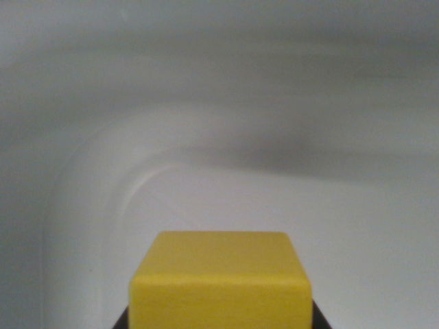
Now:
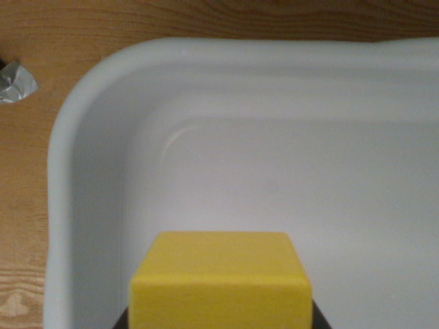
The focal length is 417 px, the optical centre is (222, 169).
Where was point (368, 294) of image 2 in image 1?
out of view
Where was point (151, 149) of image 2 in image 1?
[100, 205]
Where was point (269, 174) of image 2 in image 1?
[309, 249]
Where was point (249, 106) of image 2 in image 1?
[273, 130]
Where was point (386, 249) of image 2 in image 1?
out of view
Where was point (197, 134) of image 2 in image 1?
[180, 179]
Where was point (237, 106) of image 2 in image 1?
[252, 130]
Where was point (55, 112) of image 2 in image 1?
out of view
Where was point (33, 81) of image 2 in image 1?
out of view
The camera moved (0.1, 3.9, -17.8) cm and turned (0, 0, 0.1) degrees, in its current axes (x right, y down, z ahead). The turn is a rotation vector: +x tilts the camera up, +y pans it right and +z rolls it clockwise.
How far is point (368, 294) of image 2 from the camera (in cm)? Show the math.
Same point in image 1: out of view, so can't triangulate
Estimated depth ≈ 41.6 cm
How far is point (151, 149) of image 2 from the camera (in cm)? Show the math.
Same point in image 1: (100, 205)
Lens distortion: small
Corrected for the turn = (100, 205) rotated by (0, 0, -0.1) degrees = (100, 205)
Shift in y = 205 - 149 = 56 px
Pixels from centre = 205 - 169 = 36 px
Depth = (focal length · move down - pixels from centre · move ahead) / shift = (417 · 3.9 - 36 · (-17.8)) / 56 = (1626.3 - (-640.8)) / 56 = 2267.1 / 56 = 40.5 cm
